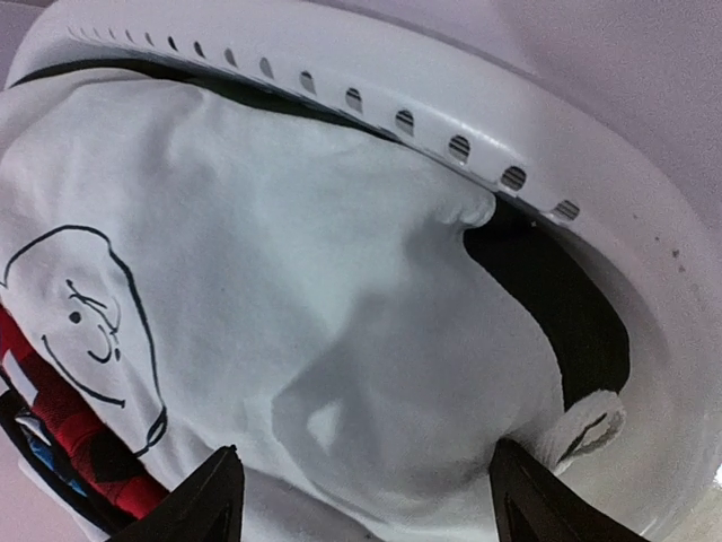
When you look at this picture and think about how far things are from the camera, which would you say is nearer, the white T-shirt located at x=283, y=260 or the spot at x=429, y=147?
the spot at x=429, y=147
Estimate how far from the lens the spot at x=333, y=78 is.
7.0 centimeters
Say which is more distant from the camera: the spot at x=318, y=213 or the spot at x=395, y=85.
the spot at x=318, y=213
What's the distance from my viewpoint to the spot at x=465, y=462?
9.0 centimeters
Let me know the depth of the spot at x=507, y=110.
6.1 centimeters
